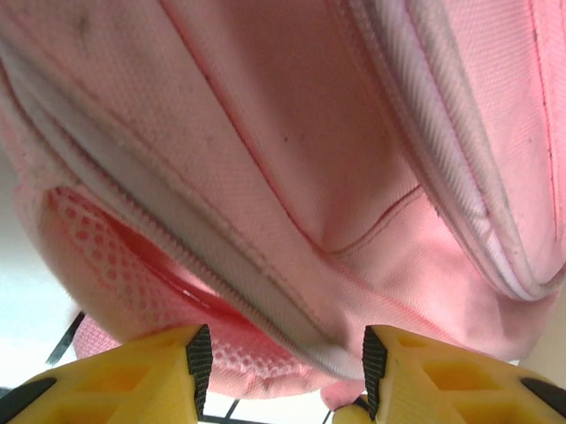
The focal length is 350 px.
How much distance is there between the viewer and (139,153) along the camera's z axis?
63mm

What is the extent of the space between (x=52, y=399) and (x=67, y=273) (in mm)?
29

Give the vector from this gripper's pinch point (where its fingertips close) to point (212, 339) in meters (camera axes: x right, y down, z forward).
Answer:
(-0.021, 0.001, 0.003)

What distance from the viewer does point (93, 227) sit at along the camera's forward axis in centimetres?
7.9

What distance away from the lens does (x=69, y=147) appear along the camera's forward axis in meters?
0.063

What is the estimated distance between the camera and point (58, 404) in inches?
2.23

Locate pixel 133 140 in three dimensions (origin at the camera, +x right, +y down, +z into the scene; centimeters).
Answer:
(-2.6, -1.3, 6.2)

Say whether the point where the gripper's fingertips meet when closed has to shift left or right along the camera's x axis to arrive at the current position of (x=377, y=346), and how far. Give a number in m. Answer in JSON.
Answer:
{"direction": "right", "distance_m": 0.021}

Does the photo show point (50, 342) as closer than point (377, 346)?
No

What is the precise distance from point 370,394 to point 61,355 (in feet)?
0.351

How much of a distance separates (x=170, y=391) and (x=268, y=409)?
0.166 meters

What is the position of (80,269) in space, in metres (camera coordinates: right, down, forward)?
(-0.045, 0.013, 0.079)

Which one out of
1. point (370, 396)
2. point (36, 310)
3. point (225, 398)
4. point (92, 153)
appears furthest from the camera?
point (225, 398)

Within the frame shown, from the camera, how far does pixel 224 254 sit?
0.074m

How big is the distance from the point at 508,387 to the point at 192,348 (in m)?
0.062

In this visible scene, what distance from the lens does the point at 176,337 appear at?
81 mm

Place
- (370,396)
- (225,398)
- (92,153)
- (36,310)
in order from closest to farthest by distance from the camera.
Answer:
(92,153) → (370,396) → (36,310) → (225,398)

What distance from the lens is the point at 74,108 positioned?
5.9cm

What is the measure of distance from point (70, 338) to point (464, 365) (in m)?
0.125

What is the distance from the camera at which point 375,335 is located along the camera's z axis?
0.084m

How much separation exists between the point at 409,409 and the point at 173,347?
1.93 inches

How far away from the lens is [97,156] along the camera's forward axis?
6.3cm

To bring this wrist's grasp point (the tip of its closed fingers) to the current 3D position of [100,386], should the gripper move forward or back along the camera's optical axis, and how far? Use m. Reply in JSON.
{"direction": "back", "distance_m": 0.028}

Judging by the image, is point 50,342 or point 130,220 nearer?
point 130,220

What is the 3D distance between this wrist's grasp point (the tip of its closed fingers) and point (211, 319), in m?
0.022

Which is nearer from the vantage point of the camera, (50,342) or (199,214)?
(199,214)

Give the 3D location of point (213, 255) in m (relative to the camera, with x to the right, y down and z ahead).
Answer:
(-0.014, 0.009, 0.074)
